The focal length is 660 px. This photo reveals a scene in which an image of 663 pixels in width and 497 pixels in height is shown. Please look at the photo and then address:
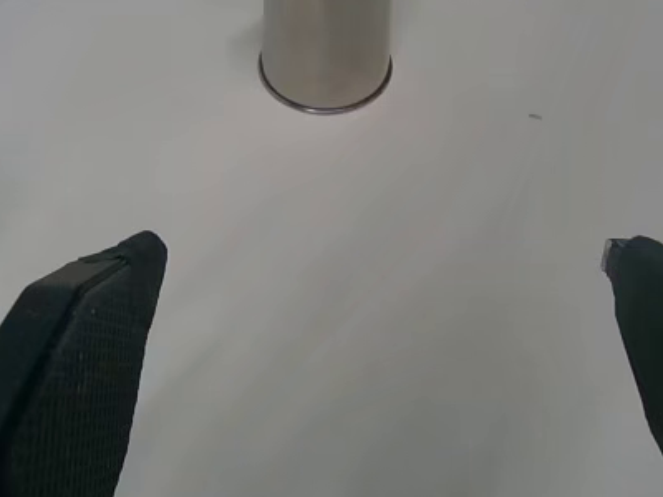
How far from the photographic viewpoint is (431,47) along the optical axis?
0.965ft

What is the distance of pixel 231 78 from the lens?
0.28 m

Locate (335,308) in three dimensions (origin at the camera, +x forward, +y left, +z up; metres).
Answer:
(0.223, -0.001, -0.020)

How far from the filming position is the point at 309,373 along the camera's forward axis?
207mm

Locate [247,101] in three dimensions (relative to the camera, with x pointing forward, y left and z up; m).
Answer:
(0.278, 0.036, 0.063)

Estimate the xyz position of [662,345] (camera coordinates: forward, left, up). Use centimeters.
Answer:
(8.5, -4.3, -1.2)

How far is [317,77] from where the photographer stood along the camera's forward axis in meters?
0.26

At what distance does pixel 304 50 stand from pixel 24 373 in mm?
215

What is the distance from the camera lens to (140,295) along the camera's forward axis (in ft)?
0.31

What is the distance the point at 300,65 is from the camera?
0.863 feet

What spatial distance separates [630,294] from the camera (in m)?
0.09

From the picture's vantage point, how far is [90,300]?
0.247 ft

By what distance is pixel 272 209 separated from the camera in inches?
9.82
